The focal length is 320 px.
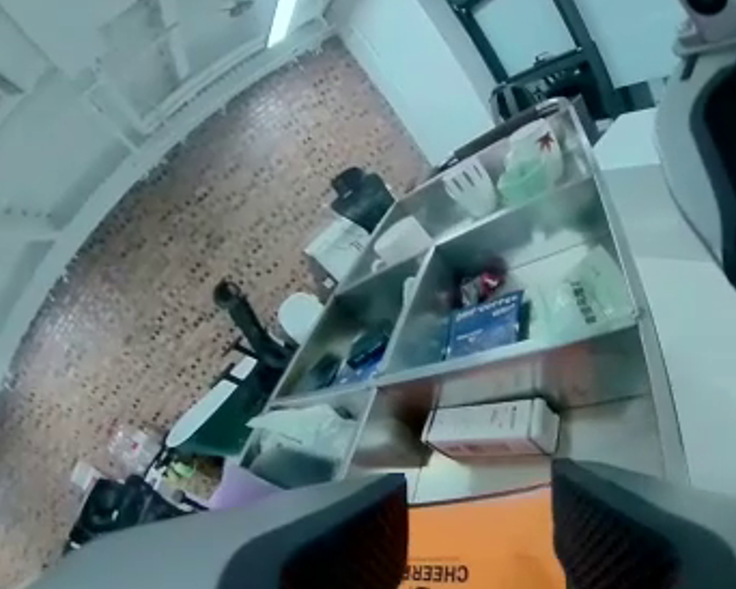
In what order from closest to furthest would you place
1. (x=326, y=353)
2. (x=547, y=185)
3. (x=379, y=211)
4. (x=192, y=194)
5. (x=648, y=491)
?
(x=648, y=491)
(x=547, y=185)
(x=326, y=353)
(x=379, y=211)
(x=192, y=194)

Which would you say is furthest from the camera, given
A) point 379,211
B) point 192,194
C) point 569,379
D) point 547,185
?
point 192,194

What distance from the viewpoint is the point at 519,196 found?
352 millimetres

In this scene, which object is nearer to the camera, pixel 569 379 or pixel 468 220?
pixel 569 379

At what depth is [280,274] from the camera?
3577mm

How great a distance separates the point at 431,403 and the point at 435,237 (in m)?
0.488

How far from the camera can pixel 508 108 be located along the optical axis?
1997 mm

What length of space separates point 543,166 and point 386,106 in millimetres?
3980

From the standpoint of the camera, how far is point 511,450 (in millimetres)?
205

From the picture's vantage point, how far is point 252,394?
8.113 feet

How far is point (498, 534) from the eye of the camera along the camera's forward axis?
0.119 meters

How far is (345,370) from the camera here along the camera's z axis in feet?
1.637

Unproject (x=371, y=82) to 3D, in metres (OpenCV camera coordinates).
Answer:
(-0.089, -2.498, 3.590)

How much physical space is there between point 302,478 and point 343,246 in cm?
314.0

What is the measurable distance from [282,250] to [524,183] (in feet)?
11.160

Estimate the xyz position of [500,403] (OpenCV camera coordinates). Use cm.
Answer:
(9.9, 8.5, 22.7)

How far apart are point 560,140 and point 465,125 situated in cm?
298.8

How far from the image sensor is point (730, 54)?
0.199 ft

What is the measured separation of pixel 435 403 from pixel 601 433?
0.137 meters

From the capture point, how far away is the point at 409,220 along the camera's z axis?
1.732ft

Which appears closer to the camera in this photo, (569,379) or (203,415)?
(569,379)

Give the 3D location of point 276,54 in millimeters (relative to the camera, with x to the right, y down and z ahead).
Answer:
(-1092, -2468, 3122)

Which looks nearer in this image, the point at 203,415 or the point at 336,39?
the point at 203,415
